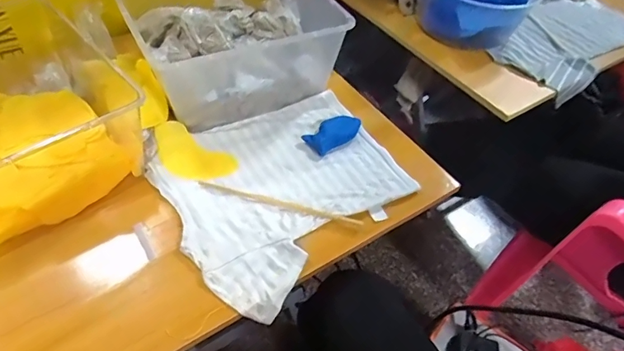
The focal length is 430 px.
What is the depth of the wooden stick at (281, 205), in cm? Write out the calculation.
Endpoints: (200, 184), (362, 224)
Actual size: about 22.2 cm
Size in the image = sqrt((362 - 200)^2 + (224 - 184)^2) = 167 px
Depth = focal length * actual size / size in the image = 430 * 22.2 / 167 = 57.2 cm
